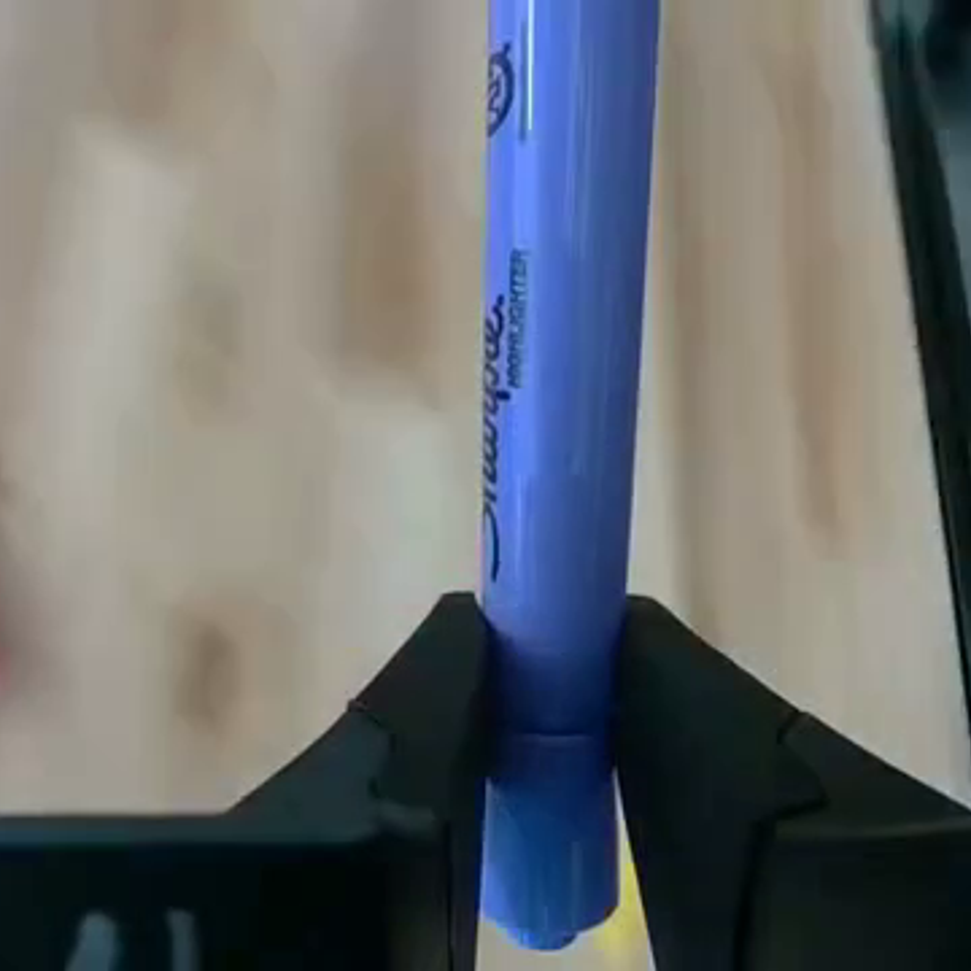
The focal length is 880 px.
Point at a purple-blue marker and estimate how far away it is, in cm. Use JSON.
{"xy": [573, 44], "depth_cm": 7.5}
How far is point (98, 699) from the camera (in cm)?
27.3
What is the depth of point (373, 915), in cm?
3.6
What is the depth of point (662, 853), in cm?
7.9
